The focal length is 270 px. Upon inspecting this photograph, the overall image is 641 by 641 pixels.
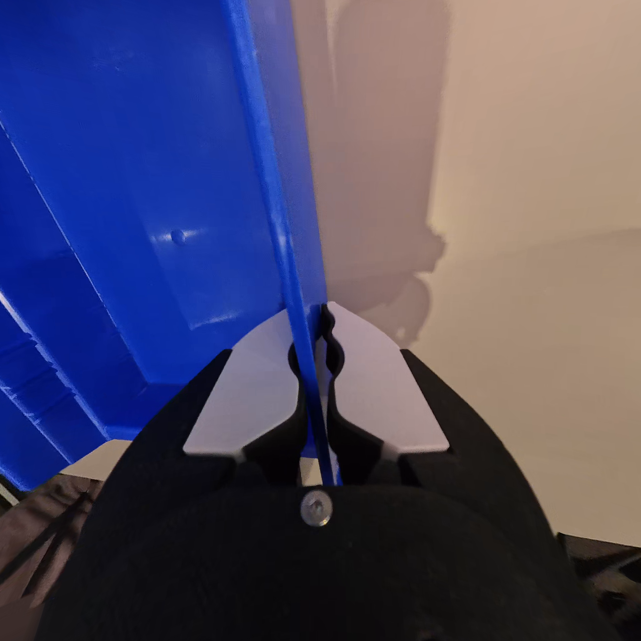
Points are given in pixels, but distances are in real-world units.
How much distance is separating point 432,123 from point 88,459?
0.528 metres

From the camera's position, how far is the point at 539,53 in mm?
109

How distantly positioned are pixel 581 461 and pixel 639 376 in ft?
0.287

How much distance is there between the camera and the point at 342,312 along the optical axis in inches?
4.62

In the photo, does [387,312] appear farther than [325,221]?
Yes

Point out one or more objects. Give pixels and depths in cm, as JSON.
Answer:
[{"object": "pale table", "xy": [520, 312], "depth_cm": 16.2}]

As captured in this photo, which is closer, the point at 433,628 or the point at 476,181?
the point at 433,628

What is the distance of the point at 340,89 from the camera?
12.7 centimetres

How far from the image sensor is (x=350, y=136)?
5.32 inches

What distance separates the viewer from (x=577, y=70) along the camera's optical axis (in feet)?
0.360

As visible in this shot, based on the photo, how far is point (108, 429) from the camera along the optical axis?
21.1cm

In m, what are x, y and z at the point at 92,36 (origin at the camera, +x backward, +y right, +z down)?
(-0.131, -0.111, -0.138)

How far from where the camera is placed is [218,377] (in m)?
0.085

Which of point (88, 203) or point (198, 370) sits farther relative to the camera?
point (198, 370)

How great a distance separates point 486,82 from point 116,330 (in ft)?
0.918

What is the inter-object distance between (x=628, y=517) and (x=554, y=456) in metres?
0.107

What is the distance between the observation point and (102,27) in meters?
0.128

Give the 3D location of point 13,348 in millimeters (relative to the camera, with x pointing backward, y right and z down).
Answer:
(-170, -193, 18)
